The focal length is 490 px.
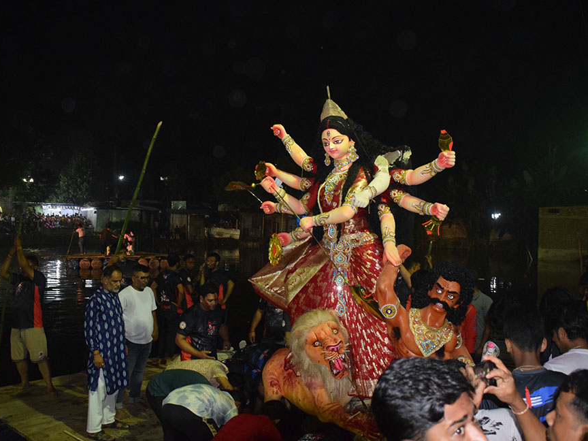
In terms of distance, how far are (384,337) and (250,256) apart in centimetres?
2379

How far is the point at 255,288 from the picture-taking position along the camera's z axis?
478cm

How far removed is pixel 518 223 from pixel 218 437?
119 feet

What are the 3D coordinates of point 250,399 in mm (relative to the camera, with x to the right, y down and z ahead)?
(-406, 1685, 4573)

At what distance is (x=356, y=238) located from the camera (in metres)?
4.18

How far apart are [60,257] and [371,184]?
23.9m

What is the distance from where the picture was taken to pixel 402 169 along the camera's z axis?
4477 mm

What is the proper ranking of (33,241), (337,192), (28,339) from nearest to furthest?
1. (337,192)
2. (28,339)
3. (33,241)

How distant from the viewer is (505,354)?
7649 mm

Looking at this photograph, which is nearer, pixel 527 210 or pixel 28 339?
pixel 28 339

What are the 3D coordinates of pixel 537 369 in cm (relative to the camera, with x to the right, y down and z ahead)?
(146, 90, 291)

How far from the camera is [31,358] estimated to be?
6.07 metres

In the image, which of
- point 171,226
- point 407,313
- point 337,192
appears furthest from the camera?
point 171,226

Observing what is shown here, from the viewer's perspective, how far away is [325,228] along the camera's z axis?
14.3 feet

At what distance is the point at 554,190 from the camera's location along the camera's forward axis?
32.7 m

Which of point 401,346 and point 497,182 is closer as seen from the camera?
point 401,346

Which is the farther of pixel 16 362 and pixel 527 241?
pixel 527 241

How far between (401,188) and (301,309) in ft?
4.63

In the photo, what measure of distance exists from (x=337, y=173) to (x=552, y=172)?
32816 mm

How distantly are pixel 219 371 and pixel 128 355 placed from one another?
1799 millimetres

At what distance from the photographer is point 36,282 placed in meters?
6.27

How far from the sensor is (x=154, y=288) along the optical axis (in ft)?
27.0

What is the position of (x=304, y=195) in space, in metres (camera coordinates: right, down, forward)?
(0.10, -0.24, 4.71)
